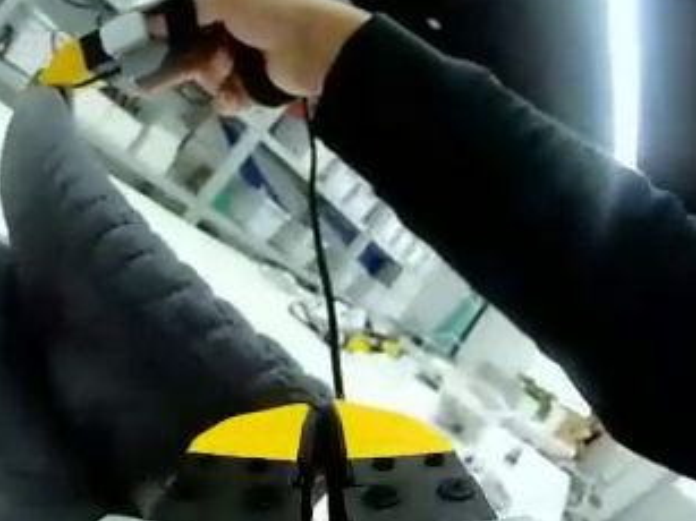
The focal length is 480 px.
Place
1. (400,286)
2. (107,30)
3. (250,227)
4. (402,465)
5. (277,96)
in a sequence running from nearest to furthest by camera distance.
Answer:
(402,465) < (107,30) < (277,96) < (250,227) < (400,286)

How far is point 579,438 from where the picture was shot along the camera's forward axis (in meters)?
3.547

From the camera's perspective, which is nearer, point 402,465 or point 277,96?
point 402,465

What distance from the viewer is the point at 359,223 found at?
374.1 centimetres

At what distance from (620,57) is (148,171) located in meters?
2.593

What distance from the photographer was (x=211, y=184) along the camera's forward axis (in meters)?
2.557

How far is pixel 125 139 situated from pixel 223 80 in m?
2.263

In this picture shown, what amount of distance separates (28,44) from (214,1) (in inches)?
82.05

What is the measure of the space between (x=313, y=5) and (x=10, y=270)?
26.8cm

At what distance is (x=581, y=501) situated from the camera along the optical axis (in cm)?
333.3

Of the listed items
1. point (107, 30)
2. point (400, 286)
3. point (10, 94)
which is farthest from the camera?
point (400, 286)

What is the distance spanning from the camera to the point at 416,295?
5024 mm

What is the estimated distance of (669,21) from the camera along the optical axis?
6.171 feet

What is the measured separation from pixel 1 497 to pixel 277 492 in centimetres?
13.5

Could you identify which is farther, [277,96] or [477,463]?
[477,463]

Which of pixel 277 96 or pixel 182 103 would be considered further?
pixel 182 103

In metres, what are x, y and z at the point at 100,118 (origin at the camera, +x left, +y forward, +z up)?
(1.249, 2.123, 0.690)

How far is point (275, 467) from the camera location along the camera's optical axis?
0.275ft

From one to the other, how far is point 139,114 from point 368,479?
9.226 feet

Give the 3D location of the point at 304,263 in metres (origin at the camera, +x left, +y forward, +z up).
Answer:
(0.319, 3.572, -0.026)

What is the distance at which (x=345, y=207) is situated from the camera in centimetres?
356.3

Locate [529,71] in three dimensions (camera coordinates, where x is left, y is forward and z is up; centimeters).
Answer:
(-132.5, 308.0, 131.0)

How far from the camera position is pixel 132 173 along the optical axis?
2452mm
